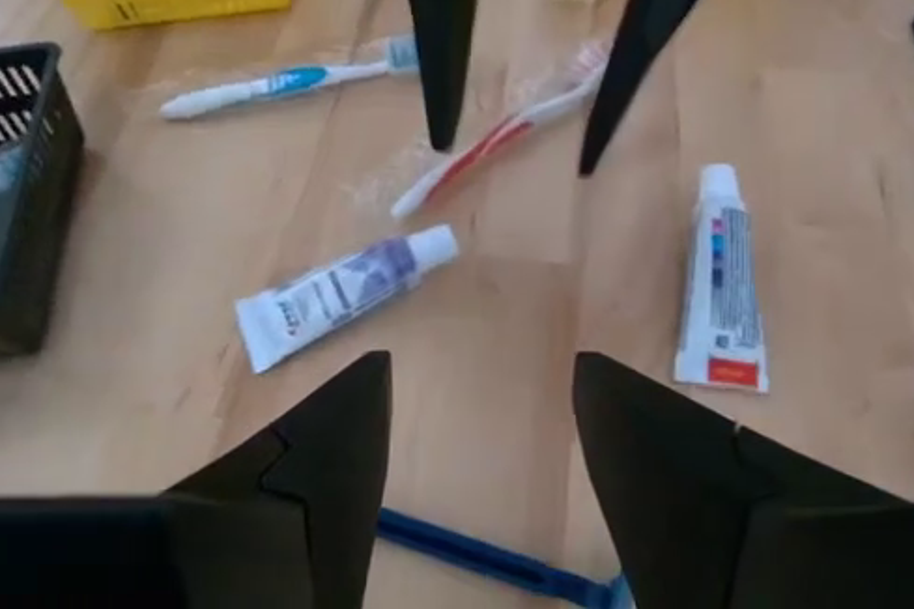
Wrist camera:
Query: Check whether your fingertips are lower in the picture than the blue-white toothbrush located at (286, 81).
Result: Yes.
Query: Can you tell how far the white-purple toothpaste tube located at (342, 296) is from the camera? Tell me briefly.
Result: It's about 25.4 centimetres away.
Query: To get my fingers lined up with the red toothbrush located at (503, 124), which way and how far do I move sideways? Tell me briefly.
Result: Looks like 2.5 centimetres to the right.
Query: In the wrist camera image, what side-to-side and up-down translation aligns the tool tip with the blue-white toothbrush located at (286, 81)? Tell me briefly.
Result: Jog 8.9 centimetres to the left and 4.4 centimetres up.
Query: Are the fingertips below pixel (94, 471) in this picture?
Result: No.
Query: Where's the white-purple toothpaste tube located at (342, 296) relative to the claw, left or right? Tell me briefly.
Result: The white-purple toothpaste tube located at (342, 296)? left.
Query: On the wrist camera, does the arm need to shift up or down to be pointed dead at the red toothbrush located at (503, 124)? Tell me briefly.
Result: Up, as the camera sees it.
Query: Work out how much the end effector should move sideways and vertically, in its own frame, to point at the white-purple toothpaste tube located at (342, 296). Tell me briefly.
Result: Shift 4.8 centimetres to the left and 3.8 centimetres down.
